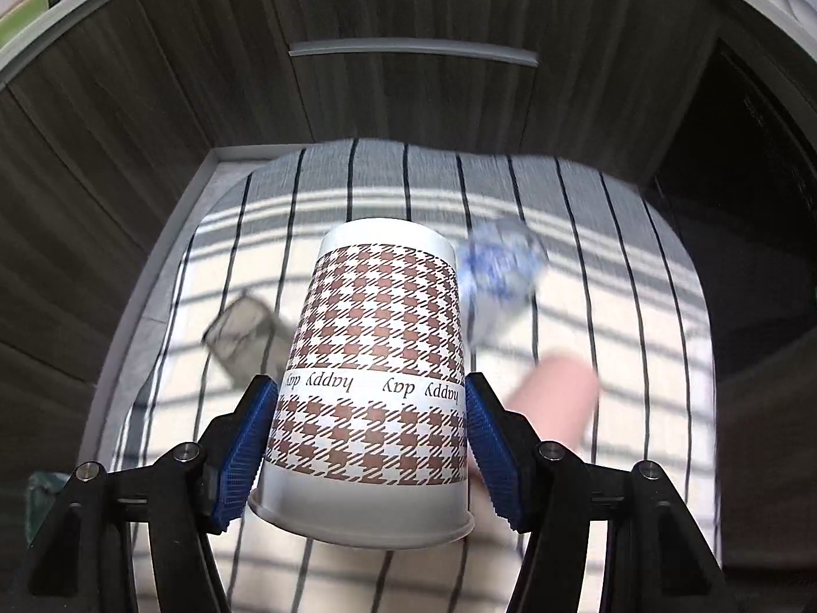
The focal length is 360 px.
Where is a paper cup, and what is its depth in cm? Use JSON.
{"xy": [363, 463], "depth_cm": 8.0}
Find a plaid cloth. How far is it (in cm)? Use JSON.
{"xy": [620, 296], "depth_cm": 29.5}
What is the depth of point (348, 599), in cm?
20.5
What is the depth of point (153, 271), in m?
0.954
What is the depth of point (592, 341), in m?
0.281
